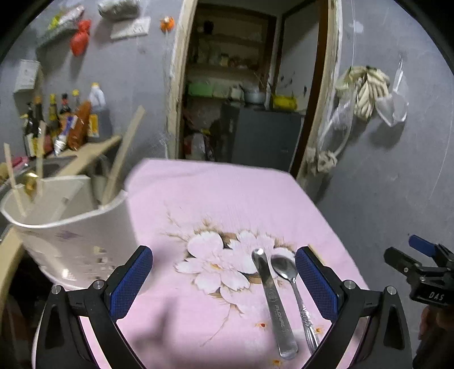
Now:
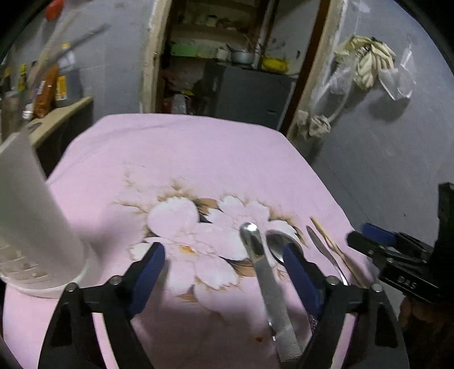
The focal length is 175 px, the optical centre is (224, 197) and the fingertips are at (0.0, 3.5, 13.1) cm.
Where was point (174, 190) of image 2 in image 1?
[205, 226]
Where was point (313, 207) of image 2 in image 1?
[311, 237]
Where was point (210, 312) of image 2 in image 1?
[230, 305]
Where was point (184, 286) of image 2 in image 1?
[213, 288]
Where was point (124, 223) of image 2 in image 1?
[170, 248]
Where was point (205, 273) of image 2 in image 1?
[227, 280]
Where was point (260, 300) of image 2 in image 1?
[264, 299]
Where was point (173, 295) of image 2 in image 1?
[205, 293]
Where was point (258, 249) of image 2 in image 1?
[264, 267]
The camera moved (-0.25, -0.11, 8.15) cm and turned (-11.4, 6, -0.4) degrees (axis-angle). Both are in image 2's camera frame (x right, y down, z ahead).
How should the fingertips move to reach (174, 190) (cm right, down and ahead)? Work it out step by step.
Match in image 1: (205, 226)
Lens distortion: too large to triangulate
Depth by eye ≈ 19.5 cm
Right of the camera ≈ -5.7 cm
Down from the camera ≈ -0.9 cm
Offset = (right, down, depth) - fingertips = (-5.7, -0.9, 19.5) - (0.0, 3.5, 13.1) = (-5.7, -4.4, 6.4) cm
Would the fingertips close on that exact spot? no
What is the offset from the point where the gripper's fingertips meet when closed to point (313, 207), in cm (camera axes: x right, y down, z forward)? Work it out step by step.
Match in image 1: (311, 237)
Lens distortion: too large to triangulate
Depth by eye ≈ 23.5 cm
Right of the camera ≈ 13.1 cm
Down from the camera ≈ 1.5 cm
Offset = (right, down, depth) - fingertips = (13.1, 1.5, 23.5) - (0.0, 3.5, 13.1) = (13.1, -2.0, 10.4) cm
Would the fingertips close on that exact spot? no
